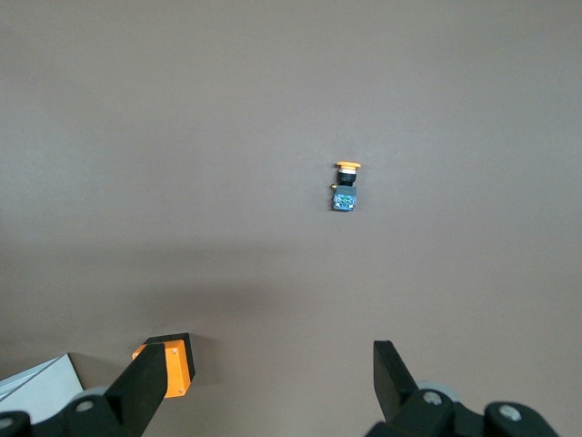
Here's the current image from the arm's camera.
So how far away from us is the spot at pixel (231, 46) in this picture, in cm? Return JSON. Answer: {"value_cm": 56.6}
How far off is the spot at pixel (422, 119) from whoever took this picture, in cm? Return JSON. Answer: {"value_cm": 57.5}
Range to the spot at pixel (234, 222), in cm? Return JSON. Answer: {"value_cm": 58.6}
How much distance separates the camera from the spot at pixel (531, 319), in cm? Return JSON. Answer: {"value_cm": 59.9}
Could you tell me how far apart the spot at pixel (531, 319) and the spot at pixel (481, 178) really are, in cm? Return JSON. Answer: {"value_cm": 25.8}
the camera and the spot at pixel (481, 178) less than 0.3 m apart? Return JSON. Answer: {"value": false}
